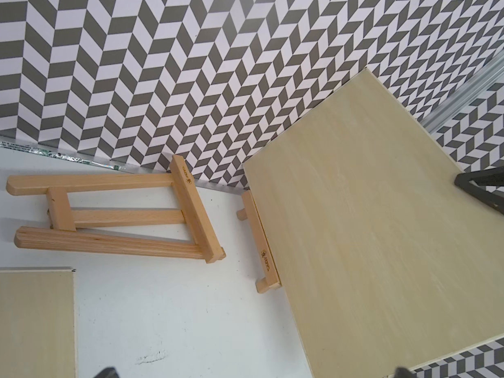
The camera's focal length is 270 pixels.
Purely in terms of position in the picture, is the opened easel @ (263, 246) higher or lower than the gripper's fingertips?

Higher.

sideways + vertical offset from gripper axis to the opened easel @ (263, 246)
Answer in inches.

2.2in right / 8.1in down.

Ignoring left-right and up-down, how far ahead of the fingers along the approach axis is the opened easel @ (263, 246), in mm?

About 383mm.

